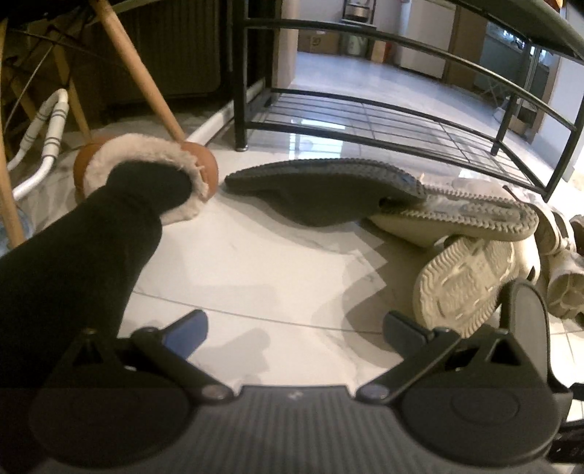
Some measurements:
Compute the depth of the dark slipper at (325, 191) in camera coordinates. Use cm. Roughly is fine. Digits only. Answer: 32
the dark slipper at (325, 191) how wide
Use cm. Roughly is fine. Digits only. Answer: 9
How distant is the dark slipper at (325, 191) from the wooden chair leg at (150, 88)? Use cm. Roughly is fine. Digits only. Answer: 35
